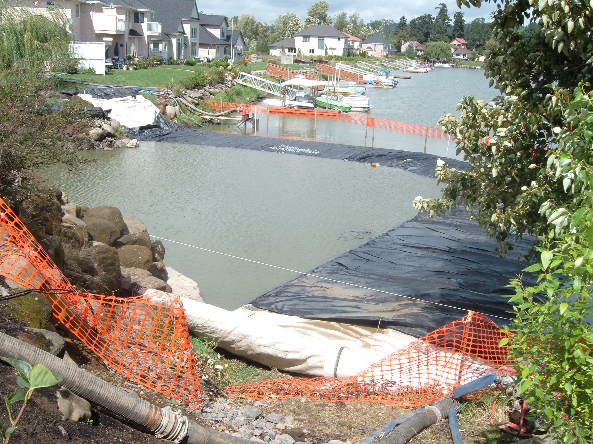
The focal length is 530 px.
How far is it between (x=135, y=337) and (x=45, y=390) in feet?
7.70

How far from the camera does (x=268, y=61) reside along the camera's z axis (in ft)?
254

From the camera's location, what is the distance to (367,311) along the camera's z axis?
8461mm

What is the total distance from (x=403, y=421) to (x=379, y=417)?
696mm

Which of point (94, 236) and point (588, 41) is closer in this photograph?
point (588, 41)

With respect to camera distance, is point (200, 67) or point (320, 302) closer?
point (320, 302)

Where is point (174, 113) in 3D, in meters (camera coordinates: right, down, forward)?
(-6.97, -6.26, 30.39)

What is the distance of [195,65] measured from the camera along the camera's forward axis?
190 ft

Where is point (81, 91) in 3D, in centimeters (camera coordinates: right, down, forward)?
(-1114, -680, 2750)

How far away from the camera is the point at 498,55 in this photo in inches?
271

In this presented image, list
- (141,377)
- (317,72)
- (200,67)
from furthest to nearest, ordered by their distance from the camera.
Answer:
(317,72) > (200,67) > (141,377)

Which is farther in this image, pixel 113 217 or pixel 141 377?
pixel 113 217

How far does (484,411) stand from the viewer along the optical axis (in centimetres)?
524

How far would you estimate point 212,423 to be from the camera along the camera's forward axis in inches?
188

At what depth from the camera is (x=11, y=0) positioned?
88.8 ft

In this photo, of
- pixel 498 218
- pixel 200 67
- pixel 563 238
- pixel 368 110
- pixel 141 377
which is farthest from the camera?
pixel 200 67

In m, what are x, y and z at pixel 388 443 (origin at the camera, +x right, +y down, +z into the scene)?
(0.72, 1.75, 4.19)

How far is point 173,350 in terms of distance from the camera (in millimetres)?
5688

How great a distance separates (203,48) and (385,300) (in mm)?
70299

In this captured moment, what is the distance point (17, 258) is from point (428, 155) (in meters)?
18.5

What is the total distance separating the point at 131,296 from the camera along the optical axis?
804 centimetres

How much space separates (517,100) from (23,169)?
6760mm

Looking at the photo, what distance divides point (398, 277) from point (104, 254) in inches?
205
